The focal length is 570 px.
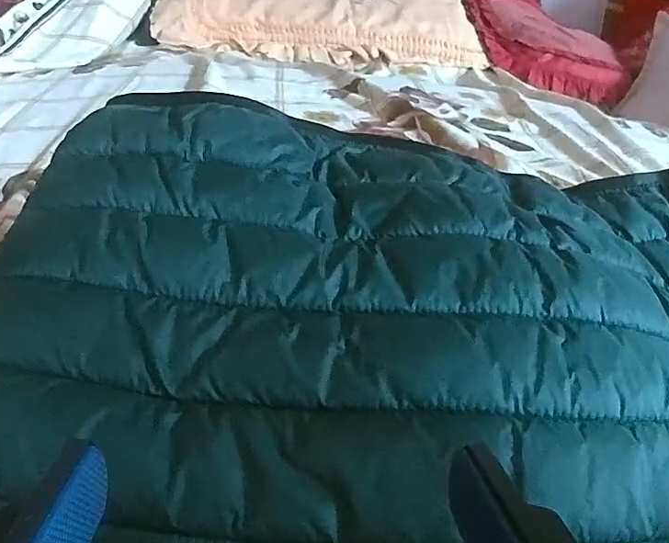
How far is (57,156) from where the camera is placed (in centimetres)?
25.9

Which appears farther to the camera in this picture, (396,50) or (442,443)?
(396,50)

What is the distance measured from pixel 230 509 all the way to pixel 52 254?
0.408ft

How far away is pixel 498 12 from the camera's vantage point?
3.695ft

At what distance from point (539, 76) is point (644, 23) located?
487 mm

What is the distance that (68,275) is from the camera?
20.0cm

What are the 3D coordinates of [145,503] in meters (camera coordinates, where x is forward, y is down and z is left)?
(0.150, 0.068, 0.055)

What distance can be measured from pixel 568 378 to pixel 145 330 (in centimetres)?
14.7

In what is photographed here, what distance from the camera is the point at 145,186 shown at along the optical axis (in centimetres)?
23.5

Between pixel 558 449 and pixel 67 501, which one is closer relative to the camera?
pixel 67 501

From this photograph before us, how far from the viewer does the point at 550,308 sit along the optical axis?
0.662 feet

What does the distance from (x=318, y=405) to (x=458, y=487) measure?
0.236ft

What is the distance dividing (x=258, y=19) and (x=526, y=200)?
2.908 feet

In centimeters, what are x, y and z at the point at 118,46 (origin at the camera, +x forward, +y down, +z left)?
(97.0, -44.0, 40.2)

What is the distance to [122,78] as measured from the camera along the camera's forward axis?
0.694 metres

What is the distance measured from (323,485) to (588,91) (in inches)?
43.28

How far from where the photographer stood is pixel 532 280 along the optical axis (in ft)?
0.687

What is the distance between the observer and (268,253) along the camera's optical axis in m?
0.215

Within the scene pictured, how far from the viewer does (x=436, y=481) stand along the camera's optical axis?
0.516 ft

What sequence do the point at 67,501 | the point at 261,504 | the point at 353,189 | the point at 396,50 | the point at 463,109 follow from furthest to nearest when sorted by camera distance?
the point at 396,50
the point at 463,109
the point at 353,189
the point at 261,504
the point at 67,501

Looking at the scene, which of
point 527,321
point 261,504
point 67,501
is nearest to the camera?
point 67,501

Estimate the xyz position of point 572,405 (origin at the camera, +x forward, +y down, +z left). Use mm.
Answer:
(174, 43, -80)

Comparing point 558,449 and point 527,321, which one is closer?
point 558,449
